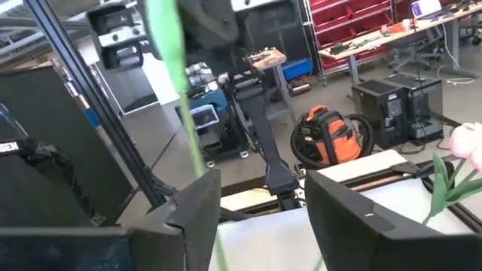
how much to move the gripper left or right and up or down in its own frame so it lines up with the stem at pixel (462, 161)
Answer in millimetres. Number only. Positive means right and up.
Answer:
279, -86
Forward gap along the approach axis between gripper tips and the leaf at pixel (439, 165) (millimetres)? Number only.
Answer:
214
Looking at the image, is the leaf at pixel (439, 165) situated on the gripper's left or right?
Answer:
right
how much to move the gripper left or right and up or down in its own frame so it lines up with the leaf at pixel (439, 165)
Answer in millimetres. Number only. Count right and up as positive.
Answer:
271, -103
